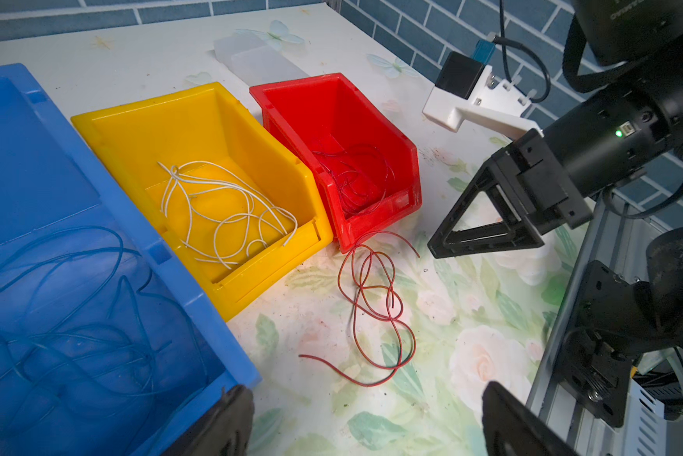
> Suppose another picture is butted against this photo's right edge. Is the blue plastic bin at x=113, y=372 nearer that shared border than the opposite edge?
No.
> Which way, left or right, should the blue plastic bin at x=113, y=372 be pushed, as seen from the camera, to bring it to the middle of the picture?
Right.
